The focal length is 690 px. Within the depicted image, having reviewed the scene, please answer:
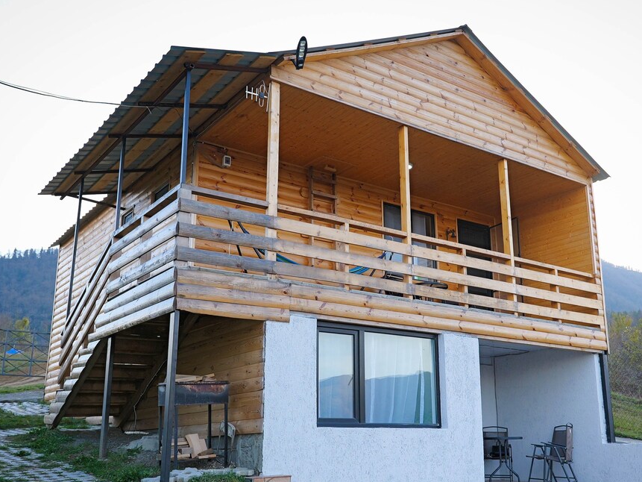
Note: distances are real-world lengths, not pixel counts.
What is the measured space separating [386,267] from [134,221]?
11.7ft

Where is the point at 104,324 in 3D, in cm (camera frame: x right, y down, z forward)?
(-314, 121, 1017)

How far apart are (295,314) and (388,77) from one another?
176 inches

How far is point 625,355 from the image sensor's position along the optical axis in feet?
102

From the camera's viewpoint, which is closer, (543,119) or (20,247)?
(543,119)

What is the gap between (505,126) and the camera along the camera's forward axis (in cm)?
1276

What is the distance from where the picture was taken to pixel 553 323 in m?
12.0

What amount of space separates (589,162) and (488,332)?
15.6 ft

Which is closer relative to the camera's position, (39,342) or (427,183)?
(427,183)

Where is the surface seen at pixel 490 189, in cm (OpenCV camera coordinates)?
(349, -106, 1414)

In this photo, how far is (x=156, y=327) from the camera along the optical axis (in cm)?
1002

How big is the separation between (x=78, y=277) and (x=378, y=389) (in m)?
10.9

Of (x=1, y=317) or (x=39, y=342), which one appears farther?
(x=1, y=317)

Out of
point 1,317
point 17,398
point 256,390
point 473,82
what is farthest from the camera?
point 1,317

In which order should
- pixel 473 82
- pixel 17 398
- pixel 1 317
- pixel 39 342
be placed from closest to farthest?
pixel 473 82
pixel 17 398
pixel 39 342
pixel 1 317

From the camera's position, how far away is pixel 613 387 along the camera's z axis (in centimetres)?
2903

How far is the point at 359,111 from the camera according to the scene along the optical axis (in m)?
10.7

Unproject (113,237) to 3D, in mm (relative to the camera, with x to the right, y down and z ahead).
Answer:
(-3116, -49, 10581)

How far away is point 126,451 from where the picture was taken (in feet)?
33.0

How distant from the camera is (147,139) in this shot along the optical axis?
38.3ft

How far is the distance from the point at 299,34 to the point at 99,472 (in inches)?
242

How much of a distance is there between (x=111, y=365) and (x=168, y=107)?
385 centimetres

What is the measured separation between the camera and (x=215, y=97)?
400 inches
